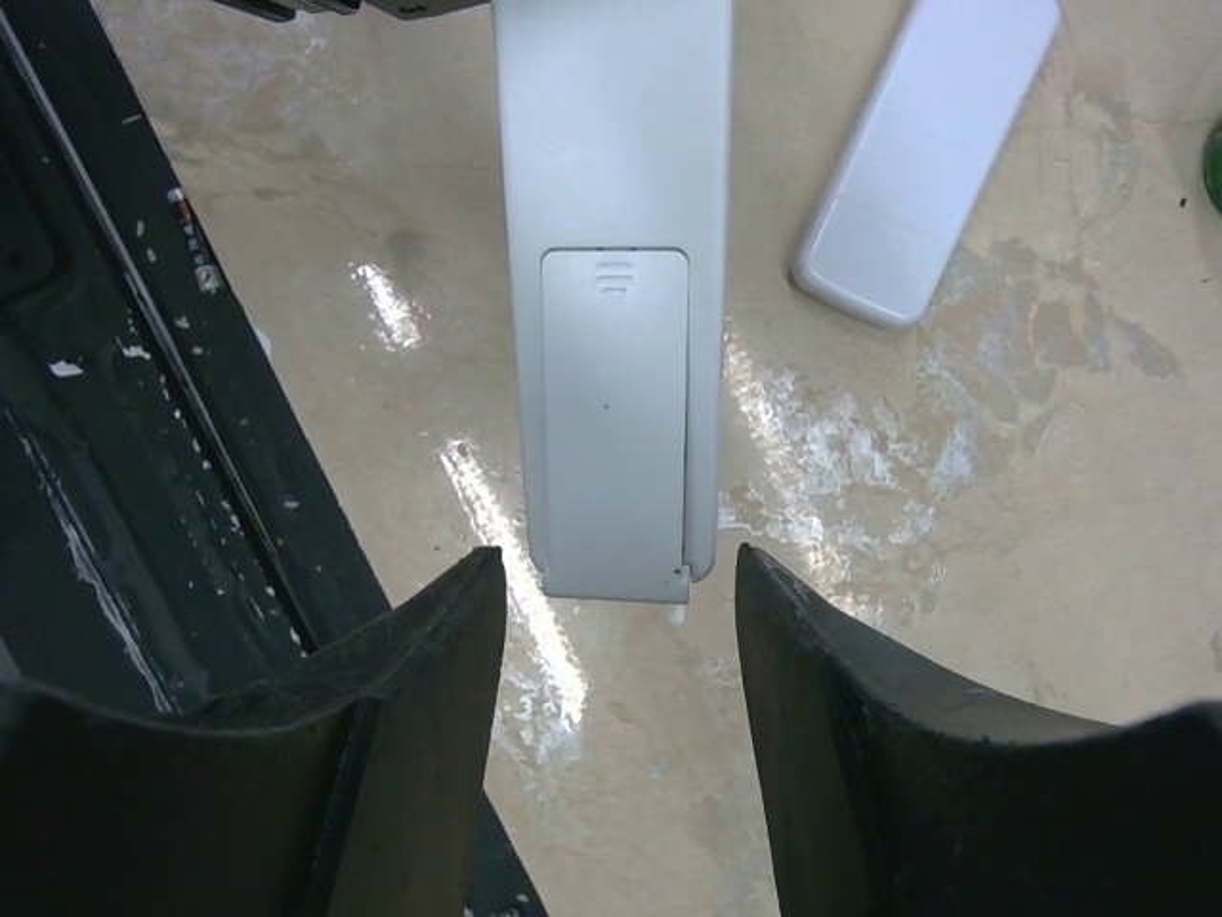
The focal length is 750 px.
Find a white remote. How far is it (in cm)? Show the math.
Pixel: (965, 62)
Opposite edges: (863, 115), (987, 173)
Apparent size = sqrt((987 - 863)^2 + (173 - 115)^2) = 137 px
True size: about 5.2 cm
Distance from the camera = focal length * true size / apparent size = 750 * 5.2 / 137 = 28.5 cm
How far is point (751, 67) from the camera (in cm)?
29.2
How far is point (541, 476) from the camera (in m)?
0.13
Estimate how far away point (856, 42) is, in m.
0.29
